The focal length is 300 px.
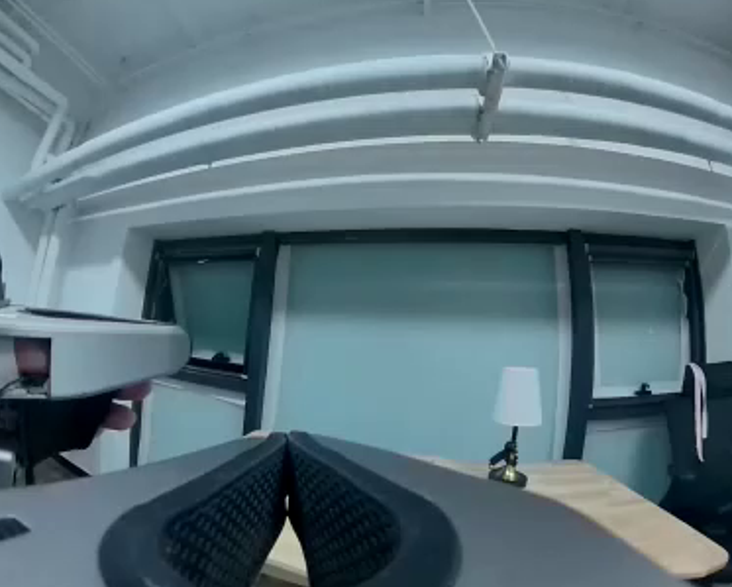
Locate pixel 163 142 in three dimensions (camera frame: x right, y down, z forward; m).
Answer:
(-0.964, -0.772, 1.140)

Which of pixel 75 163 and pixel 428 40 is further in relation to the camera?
pixel 428 40

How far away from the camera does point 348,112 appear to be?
41.06 inches

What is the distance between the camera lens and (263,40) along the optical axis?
155.8cm

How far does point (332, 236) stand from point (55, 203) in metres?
2.043

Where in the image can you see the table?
(615, 501)

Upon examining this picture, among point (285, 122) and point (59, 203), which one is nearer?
point (285, 122)

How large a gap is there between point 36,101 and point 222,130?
71.43 inches

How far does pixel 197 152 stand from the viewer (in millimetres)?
1137

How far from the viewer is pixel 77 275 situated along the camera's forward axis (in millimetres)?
1477

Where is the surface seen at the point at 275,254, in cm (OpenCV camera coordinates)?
(-51.5, -23.0, 164.7)

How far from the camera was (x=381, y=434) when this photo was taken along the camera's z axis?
1.486 meters

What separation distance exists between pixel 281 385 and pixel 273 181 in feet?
3.706

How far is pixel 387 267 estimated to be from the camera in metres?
1.631

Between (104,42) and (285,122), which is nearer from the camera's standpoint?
(285,122)

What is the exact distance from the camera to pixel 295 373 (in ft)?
5.215

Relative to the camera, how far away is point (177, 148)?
3.674ft

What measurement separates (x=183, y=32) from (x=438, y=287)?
247.6 cm
